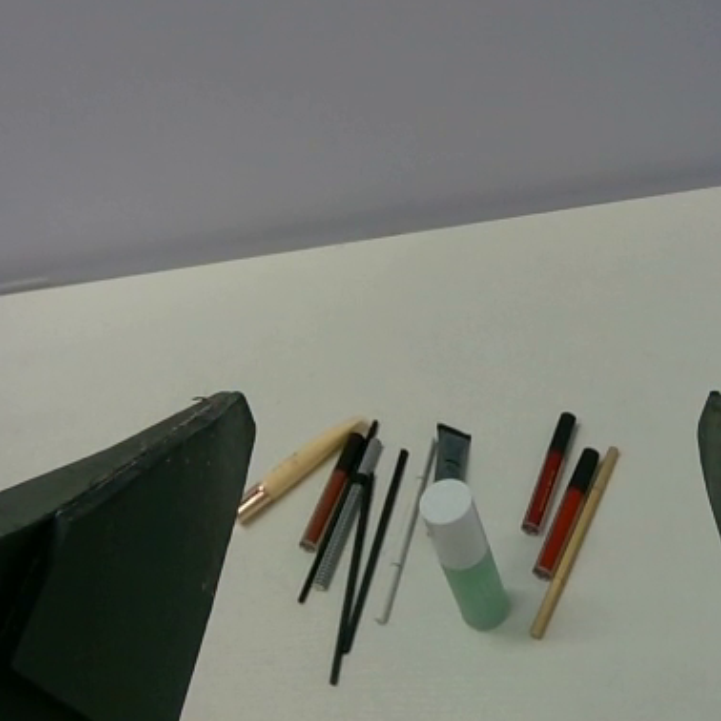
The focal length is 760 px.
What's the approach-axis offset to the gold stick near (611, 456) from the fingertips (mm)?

192 mm.

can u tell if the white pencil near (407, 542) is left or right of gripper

Left.

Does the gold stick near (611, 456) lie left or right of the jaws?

Right.

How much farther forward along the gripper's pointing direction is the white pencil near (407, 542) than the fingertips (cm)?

13.8 cm.

